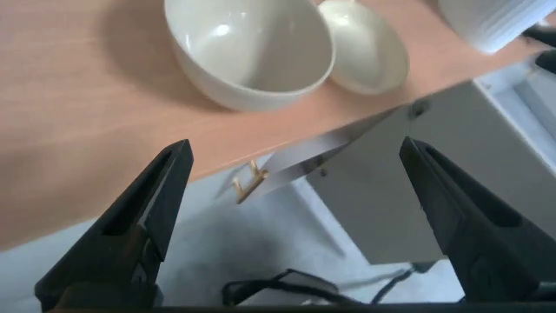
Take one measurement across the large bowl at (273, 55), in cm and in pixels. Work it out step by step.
Actual size ≈ 12.4 cm
Edges: (177, 55), (334, 55)
Size in pixels = 334 − 177 = 157 px
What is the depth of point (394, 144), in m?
0.662
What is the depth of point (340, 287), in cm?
108.5
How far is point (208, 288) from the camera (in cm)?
89.3
